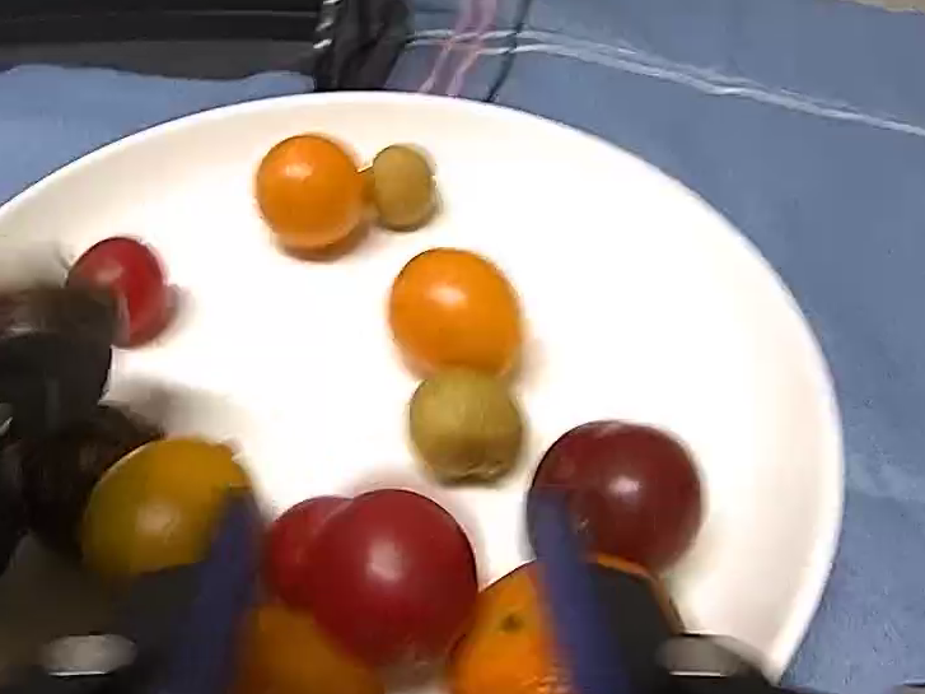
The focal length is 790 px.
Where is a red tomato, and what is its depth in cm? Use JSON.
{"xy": [391, 595], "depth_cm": 12.2}
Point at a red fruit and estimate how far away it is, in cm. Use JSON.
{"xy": [122, 266], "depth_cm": 21.7}
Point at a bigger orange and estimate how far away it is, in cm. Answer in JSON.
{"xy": [454, 312], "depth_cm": 19.8}
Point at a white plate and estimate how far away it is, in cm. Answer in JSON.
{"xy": [652, 307], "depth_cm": 22.5}
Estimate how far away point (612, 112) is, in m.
0.338
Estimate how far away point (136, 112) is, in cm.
35.2
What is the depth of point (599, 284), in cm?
23.7
